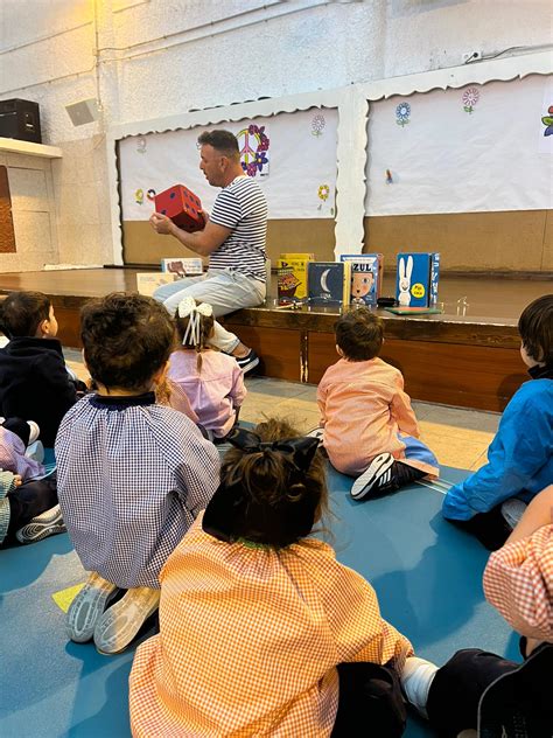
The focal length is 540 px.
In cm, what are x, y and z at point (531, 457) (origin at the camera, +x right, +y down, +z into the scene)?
(59, 21, 126)

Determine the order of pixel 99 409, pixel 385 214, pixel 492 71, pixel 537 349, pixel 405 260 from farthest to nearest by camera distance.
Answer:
pixel 385 214 → pixel 492 71 → pixel 405 260 → pixel 537 349 → pixel 99 409

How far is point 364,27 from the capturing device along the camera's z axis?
5.14 metres

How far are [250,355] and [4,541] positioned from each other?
6.01 ft

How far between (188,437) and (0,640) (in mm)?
568

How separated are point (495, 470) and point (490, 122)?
4.30 m

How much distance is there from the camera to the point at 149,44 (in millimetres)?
6473

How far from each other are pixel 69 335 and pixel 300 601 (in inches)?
147

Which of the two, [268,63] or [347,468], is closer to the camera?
[347,468]

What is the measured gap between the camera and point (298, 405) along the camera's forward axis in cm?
261

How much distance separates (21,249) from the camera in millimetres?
7695

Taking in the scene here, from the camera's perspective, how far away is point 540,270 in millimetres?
4734

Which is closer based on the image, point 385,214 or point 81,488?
point 81,488

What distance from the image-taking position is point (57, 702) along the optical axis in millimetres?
959

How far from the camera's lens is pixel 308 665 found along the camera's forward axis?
71 cm

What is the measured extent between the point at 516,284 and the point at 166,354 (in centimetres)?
387

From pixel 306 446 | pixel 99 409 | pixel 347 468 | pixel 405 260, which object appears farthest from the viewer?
pixel 405 260

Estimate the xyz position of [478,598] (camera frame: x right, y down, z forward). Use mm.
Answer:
(452, 512, 1211)

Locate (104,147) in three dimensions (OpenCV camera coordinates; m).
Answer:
(-2.27, -2.92, 7.15)

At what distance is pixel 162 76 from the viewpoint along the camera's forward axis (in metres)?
6.52

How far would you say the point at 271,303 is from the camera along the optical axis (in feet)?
11.0

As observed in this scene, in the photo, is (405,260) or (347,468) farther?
(405,260)

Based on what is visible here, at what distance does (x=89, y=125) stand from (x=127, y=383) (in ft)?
23.8
